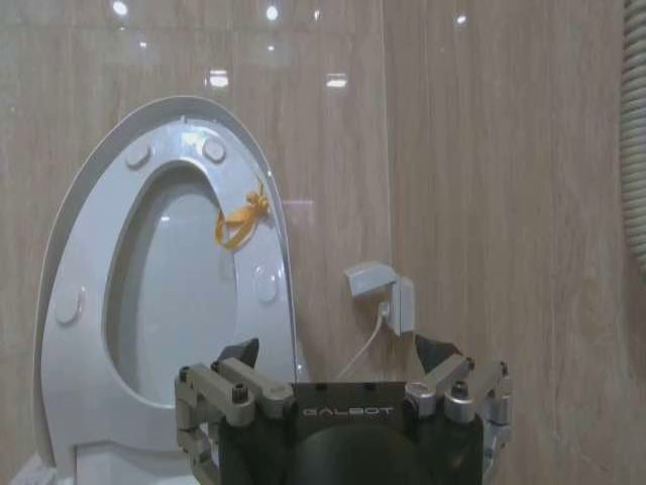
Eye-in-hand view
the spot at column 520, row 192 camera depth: 39.8 cm
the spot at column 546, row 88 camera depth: 35.6 cm
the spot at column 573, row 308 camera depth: 32.7 cm
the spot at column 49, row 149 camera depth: 74.6 cm
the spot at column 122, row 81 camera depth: 78.3 cm
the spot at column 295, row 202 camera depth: 84.7 cm
